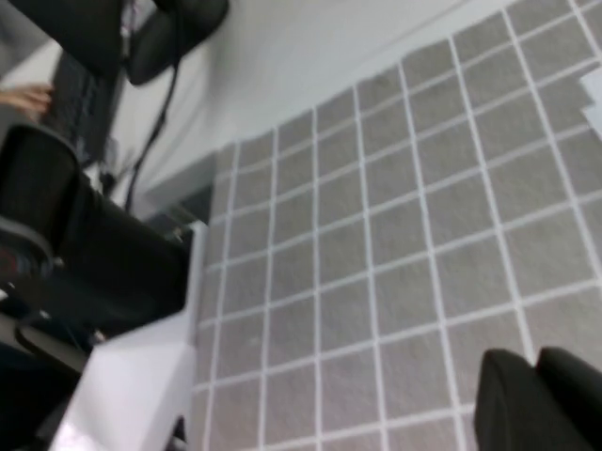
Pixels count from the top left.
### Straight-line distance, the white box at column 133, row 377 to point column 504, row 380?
Roughly 0.393 meters.

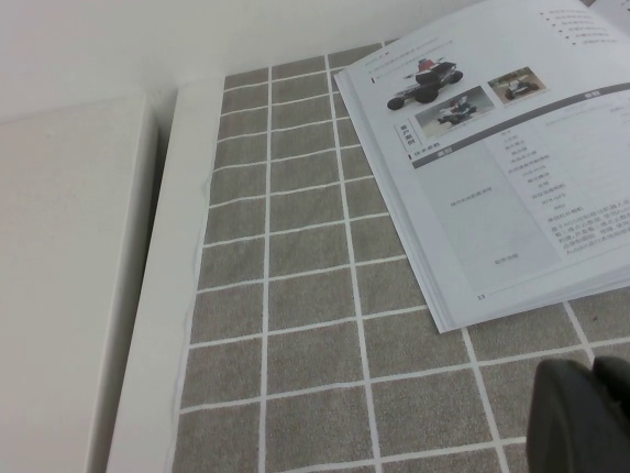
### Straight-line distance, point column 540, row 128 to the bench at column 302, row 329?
Roughly 0.189 meters.

